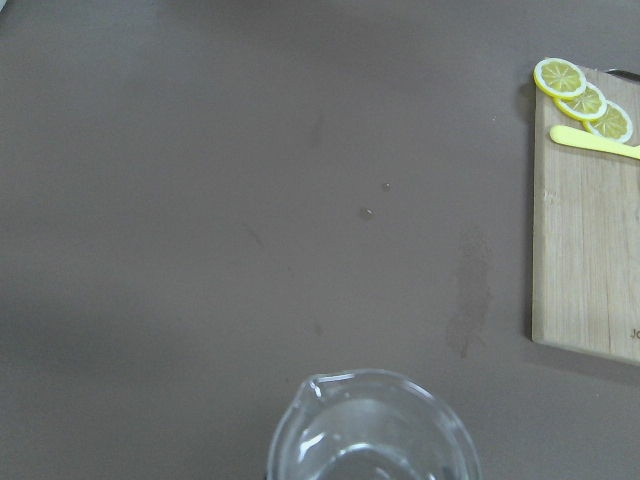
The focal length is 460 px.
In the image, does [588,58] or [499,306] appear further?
[588,58]

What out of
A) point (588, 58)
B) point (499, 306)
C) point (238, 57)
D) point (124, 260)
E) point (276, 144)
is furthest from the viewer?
point (588, 58)

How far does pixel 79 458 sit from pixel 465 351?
0.315 metres

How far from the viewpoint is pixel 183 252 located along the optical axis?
401 mm

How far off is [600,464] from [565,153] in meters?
0.293

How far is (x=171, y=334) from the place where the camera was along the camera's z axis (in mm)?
374

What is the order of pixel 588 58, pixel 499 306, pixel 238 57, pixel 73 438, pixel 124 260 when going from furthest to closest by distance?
pixel 588 58
pixel 238 57
pixel 499 306
pixel 124 260
pixel 73 438

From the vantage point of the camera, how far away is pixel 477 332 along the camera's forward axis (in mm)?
411

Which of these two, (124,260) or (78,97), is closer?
(124,260)

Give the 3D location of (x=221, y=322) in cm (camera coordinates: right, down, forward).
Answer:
(-8.3, 7.0, 38.3)

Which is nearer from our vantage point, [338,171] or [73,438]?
[73,438]

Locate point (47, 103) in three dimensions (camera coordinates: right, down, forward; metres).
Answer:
(-0.258, -0.127, 0.434)

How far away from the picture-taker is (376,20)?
532mm

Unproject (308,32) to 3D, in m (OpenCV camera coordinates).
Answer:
(-0.014, -0.228, 0.511)

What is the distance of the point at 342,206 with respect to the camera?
43.8 cm

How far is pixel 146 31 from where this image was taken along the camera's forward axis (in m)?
0.481

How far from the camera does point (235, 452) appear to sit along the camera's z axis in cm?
35.0

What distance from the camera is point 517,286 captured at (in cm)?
43.3

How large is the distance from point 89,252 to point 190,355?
123mm

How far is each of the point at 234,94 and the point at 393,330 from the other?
27.9 cm

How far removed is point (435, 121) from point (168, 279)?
31.3 centimetres

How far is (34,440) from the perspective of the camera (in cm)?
33.4

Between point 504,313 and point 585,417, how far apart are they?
4.24 inches
